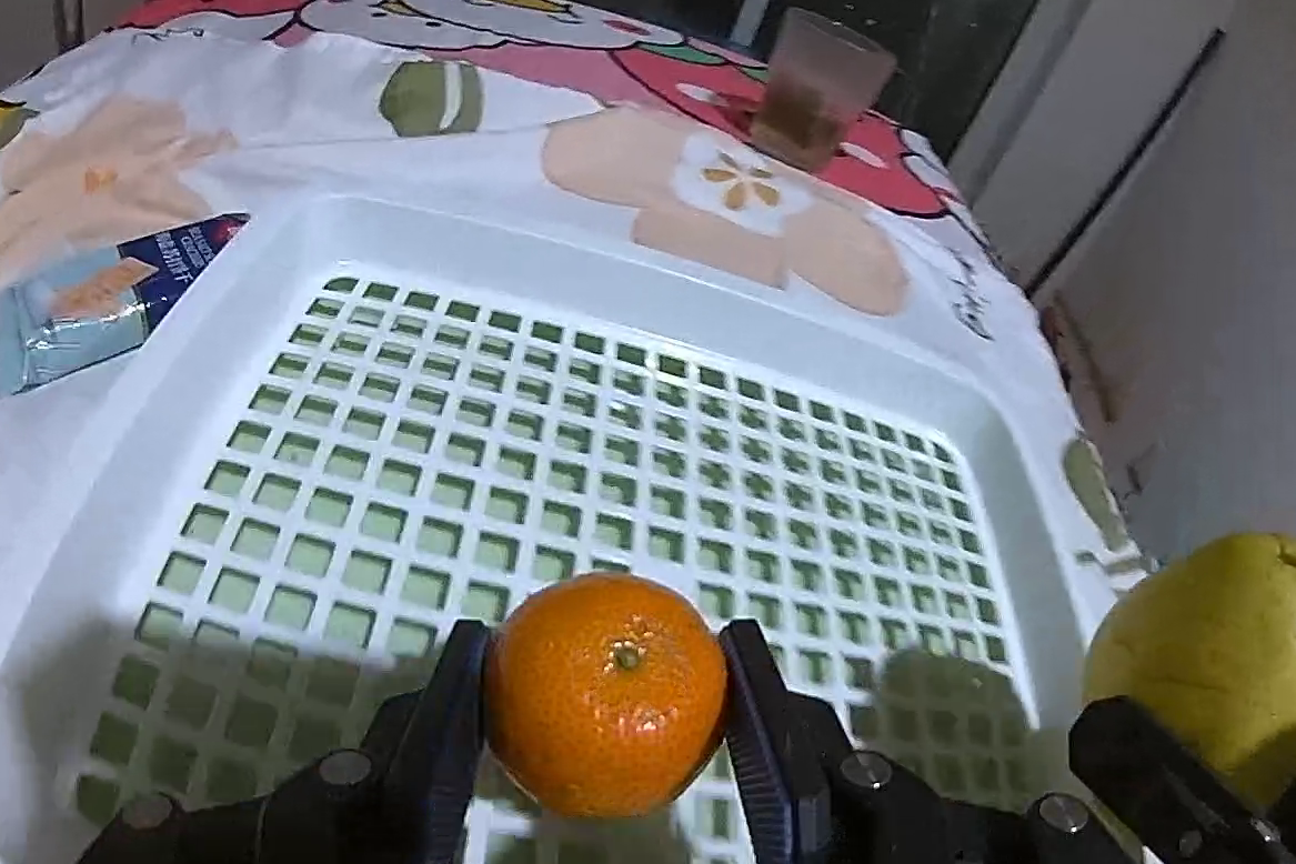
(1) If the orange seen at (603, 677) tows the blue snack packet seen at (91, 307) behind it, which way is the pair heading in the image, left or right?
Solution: right
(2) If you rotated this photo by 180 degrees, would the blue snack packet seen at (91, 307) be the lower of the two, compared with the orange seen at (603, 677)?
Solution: yes
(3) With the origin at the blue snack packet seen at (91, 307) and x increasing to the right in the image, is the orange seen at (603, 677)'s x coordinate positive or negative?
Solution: positive
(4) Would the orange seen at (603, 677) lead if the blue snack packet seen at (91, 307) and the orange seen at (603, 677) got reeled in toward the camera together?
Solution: yes
